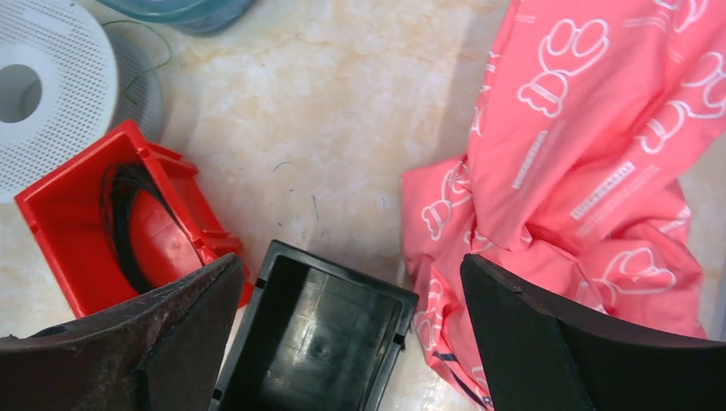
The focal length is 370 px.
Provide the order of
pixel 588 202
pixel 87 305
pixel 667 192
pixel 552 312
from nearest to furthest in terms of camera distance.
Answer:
pixel 552 312 → pixel 588 202 → pixel 667 192 → pixel 87 305

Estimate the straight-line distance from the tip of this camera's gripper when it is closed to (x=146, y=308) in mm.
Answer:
78

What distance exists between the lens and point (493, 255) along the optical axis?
9.29 inches

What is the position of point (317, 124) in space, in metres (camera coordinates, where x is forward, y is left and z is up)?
(0.372, 0.046, 0.084)

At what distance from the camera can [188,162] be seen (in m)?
0.378

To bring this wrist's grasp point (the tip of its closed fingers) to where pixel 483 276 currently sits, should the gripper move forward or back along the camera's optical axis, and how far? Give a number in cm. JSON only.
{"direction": "back", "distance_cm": 2.6}

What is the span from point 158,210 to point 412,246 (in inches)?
10.11

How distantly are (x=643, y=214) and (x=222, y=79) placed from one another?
1.306 ft

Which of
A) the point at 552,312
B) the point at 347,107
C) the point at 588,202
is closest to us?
the point at 552,312

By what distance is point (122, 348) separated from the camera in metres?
0.072

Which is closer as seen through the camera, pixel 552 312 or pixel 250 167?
pixel 552 312

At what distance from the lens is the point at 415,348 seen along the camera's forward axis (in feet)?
1.121

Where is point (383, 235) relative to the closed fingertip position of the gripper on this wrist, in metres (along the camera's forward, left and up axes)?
(0.207, -0.024, -0.006)

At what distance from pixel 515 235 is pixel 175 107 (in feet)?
1.162

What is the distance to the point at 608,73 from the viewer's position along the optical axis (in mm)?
221

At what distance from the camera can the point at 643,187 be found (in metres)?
0.201

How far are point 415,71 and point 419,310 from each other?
0.231 metres

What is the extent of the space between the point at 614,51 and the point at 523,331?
0.701ft

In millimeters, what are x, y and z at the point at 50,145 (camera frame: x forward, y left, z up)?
(320, 273, 54)

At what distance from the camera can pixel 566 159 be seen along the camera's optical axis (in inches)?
8.39

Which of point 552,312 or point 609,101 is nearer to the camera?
point 552,312

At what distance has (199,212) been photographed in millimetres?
346

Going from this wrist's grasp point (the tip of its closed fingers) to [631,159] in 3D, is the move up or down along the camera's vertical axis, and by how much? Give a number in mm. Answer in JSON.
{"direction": "up", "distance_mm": 48}

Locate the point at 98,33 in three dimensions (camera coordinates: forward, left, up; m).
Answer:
(0.326, 0.236, 0.156)

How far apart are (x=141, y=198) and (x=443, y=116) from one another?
31.5 cm

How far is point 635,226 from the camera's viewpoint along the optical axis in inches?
10.38

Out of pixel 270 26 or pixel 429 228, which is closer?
pixel 429 228
